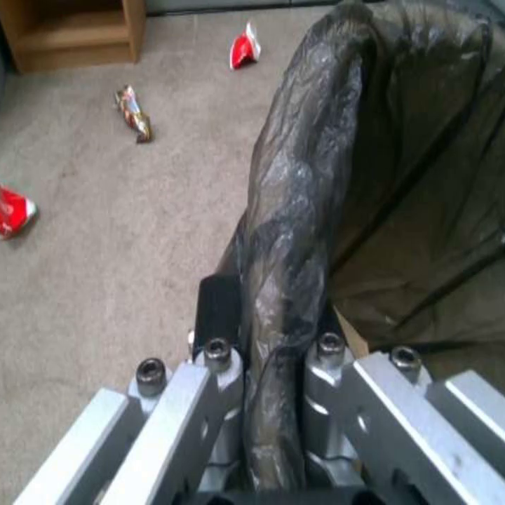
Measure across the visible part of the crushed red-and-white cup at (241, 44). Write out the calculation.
Actual span ≈ 9.3 cm
Endpoints: (230, 48), (257, 41)
Span in pixels = sqrt((257 - 230)^2 + (48 - 41)^2) = 28 px
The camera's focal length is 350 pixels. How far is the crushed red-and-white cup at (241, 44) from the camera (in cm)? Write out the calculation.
Depth = focal length * actual span / span in pixels = 350 * 9.3 / 28 = 116.3 cm
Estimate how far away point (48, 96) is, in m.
1.047
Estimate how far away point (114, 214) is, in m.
0.771
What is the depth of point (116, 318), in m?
0.602
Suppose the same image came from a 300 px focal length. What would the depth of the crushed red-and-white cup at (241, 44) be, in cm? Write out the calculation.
Depth = focal length * actual span / span in pixels = 300 * 9.3 / 28 = 99.6 cm
